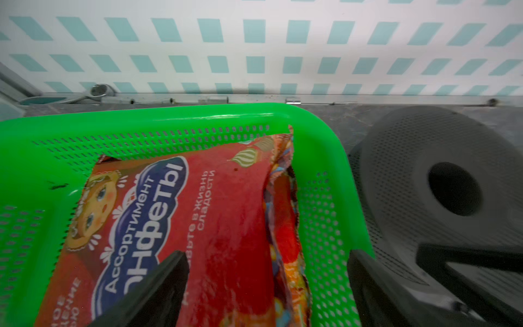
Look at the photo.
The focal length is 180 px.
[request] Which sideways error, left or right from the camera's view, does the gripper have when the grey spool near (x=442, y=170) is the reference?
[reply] left
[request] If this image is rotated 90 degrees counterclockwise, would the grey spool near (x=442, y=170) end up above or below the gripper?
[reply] above
